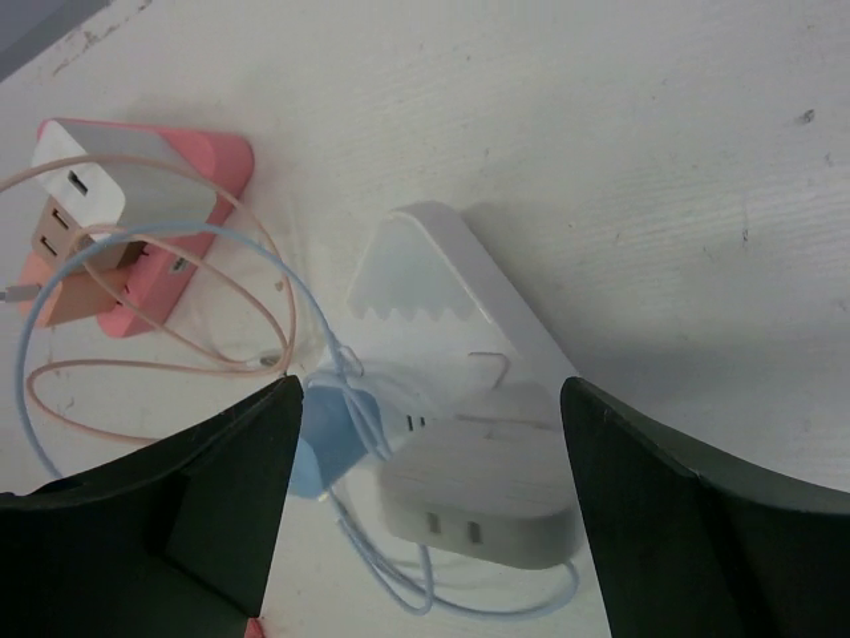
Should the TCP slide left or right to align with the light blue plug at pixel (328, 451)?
I'm going with left.
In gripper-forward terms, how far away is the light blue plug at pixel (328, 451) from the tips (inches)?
Something like 0.4 in.
